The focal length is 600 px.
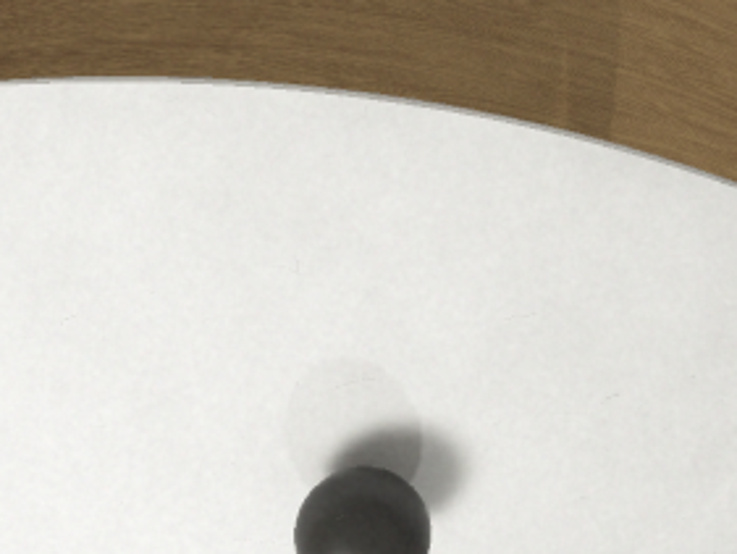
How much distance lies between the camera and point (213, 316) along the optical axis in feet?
0.86

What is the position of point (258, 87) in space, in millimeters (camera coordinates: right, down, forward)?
(-41, -77, 230)

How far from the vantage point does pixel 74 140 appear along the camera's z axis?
23.3cm

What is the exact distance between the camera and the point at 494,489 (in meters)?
0.30

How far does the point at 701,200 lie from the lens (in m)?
0.25

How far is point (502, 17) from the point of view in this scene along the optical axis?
3.308 ft

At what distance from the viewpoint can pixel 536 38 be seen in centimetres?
102.1

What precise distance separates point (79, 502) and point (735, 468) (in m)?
0.39

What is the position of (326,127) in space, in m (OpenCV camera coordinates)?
(-0.015, -0.060, 0.236)

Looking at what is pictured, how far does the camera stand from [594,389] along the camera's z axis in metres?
0.28

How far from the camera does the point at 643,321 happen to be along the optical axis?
0.873 feet

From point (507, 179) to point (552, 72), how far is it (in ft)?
3.00
